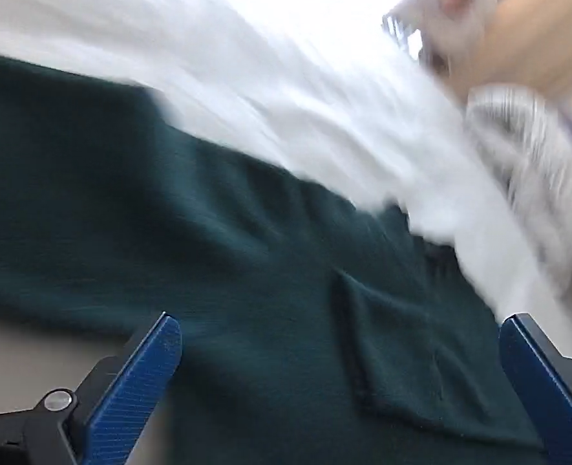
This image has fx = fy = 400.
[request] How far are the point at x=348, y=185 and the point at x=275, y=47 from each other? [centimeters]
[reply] 19.4
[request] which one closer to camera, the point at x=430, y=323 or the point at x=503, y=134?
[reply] point at x=430, y=323
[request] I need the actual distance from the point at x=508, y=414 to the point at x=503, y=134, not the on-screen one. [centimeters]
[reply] 124.4
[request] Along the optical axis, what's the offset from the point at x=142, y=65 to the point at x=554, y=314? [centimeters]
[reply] 50.4
